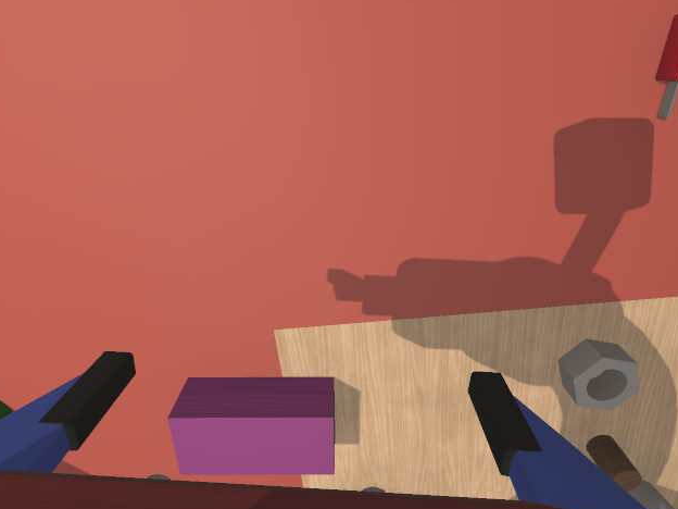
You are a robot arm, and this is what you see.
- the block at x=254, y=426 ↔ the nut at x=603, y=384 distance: 22.9 centimeters
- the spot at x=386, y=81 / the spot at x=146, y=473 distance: 33.1 centimeters
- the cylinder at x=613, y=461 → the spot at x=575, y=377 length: 8.0 centimeters
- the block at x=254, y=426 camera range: 25.6 centimeters
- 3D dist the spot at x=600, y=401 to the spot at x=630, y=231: 11.0 centimeters
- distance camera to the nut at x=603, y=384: 27.9 centimeters
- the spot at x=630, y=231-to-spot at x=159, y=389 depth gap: 4.7 centimeters
